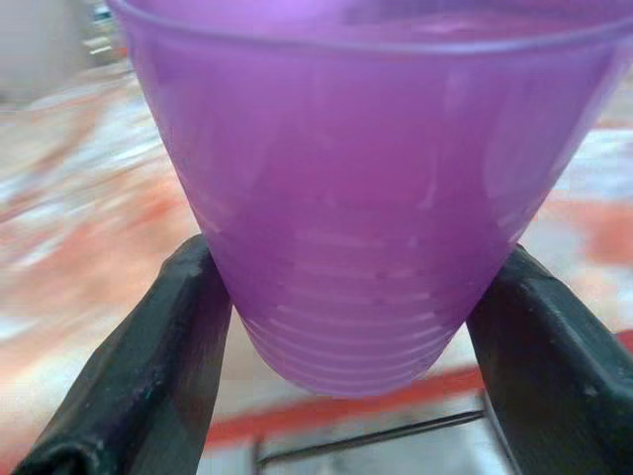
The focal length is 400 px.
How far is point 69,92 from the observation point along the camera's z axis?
73.2cm

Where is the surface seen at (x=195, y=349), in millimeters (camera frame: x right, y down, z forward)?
(-20, 19, 64)

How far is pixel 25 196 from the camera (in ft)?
1.05

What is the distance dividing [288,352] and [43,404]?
12.6cm

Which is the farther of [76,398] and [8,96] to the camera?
[8,96]

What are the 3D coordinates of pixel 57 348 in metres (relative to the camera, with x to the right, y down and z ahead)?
(-0.114, 0.050, 0.171)

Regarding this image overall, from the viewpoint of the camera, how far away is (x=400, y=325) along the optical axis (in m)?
0.07

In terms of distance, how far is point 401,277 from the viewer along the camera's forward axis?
59 millimetres

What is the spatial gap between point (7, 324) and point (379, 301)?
203 mm

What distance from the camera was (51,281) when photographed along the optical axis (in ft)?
0.70

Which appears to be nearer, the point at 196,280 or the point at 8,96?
the point at 196,280

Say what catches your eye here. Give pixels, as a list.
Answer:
- cup (366, 178)

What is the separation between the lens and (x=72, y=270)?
21.9 cm

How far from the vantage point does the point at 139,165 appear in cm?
35.3

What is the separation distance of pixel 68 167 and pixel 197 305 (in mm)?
379

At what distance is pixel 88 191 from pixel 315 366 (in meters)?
0.30

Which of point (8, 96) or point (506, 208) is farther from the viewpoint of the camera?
point (8, 96)

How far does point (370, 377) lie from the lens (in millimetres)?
85
